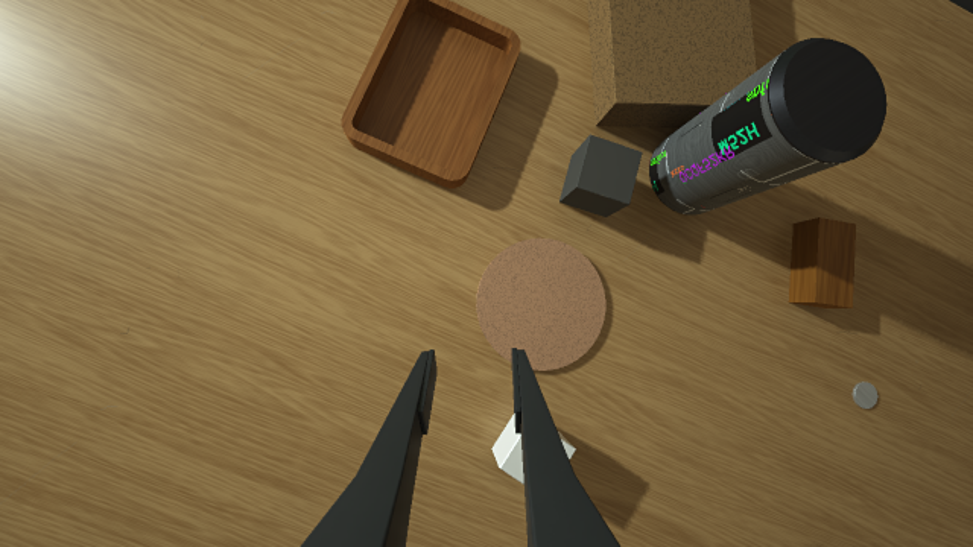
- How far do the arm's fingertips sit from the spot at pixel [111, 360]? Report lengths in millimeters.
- Approx. 263 millimeters
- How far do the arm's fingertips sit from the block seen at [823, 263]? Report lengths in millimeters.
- Approx. 304 millimeters
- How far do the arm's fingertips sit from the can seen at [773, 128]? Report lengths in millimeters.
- Approx. 190 millimeters
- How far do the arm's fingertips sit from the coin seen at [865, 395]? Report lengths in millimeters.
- Approx. 359 millimeters
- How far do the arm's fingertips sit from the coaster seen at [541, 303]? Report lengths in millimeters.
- Approx. 152 millimeters
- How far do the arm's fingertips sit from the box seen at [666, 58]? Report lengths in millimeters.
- Approx. 267 millimeters
